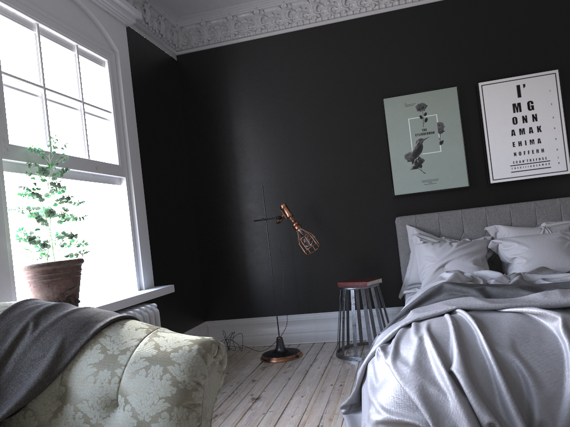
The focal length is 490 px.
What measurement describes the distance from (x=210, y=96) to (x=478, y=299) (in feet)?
13.1

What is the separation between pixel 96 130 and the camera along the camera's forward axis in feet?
13.0

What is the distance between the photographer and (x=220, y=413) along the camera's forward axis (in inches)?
143

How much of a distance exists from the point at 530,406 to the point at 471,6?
4.26 meters

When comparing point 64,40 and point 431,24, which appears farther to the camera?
point 431,24

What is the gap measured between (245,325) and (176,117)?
2537mm

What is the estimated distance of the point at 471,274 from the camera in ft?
13.0

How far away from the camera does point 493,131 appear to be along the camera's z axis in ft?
16.7

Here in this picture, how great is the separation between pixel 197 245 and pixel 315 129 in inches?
76.4

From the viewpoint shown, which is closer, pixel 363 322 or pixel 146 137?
pixel 146 137

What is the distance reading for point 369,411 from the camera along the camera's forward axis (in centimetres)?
271

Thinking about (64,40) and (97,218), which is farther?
(97,218)

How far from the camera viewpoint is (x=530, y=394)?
7.97ft

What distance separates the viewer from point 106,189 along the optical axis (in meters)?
4.41

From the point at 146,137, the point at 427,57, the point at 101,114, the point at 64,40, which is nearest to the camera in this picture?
the point at 64,40

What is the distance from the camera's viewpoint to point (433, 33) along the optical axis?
5246mm

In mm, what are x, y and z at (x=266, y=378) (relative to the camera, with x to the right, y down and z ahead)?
(-160, 1377, 4363)

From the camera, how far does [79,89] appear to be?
3.81m

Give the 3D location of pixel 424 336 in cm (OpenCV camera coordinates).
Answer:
(78, 63, 276)

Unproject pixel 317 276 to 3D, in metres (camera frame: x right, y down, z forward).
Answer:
(0.37, 0.59, 5.55)

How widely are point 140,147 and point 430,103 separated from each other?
3020mm

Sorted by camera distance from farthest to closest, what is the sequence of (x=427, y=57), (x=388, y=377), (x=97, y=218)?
(x=427, y=57) > (x=97, y=218) > (x=388, y=377)

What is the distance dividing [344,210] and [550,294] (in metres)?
2.75
